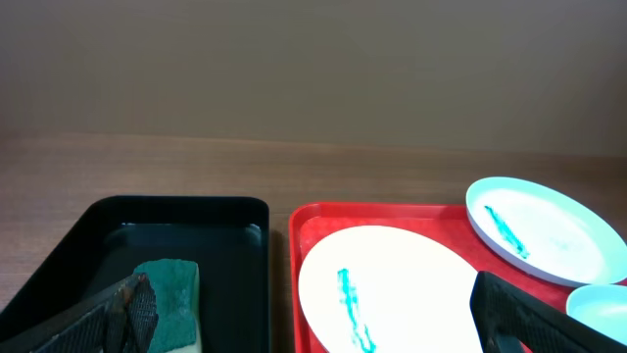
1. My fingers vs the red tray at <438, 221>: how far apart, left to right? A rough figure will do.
Right by 17 cm
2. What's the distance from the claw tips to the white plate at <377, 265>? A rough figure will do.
Roughly 26 cm
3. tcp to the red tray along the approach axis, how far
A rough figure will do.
Roughly 29 cm
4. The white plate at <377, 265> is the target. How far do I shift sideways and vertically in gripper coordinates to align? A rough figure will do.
Right by 7 cm, down by 16 cm
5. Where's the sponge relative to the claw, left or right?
Left
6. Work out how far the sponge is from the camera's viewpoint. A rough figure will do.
Roughly 27 cm
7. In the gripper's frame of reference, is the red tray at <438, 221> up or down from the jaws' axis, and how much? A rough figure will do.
Down by 17 cm
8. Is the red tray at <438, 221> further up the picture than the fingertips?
Yes
